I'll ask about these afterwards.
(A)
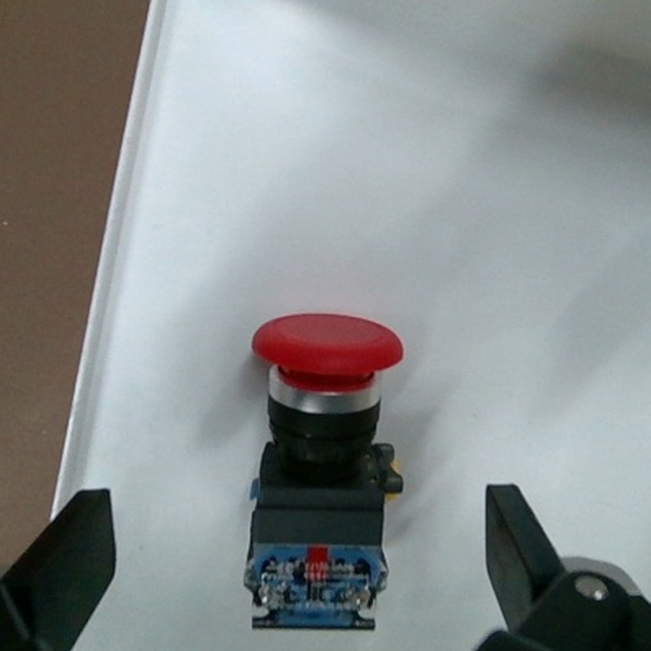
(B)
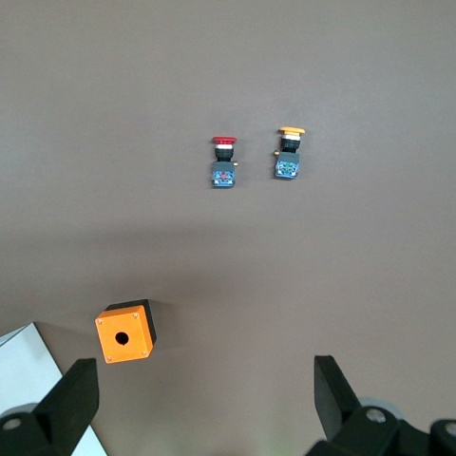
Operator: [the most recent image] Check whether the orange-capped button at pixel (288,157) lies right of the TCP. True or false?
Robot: true
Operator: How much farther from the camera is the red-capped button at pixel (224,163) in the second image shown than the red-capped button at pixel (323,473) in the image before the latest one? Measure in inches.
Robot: 16.3 in
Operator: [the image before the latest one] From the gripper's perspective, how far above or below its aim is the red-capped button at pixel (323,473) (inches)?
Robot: 0.4 in up
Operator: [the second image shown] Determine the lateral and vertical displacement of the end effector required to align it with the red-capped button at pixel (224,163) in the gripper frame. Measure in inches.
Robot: 0.2 in right / 4.5 in up
